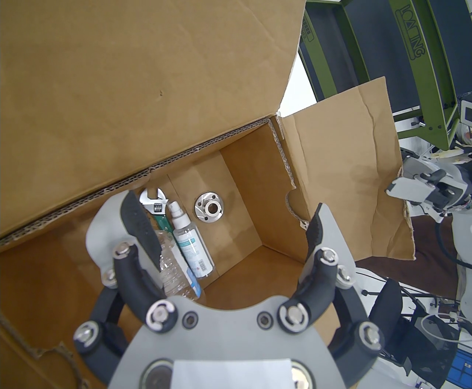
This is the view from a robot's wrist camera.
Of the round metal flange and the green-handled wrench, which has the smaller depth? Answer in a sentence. The green-handled wrench is closer.
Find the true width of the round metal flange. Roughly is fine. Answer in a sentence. I'd say 5 centimeters.
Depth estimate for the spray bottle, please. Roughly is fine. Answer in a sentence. Its depth is about 28 centimeters.
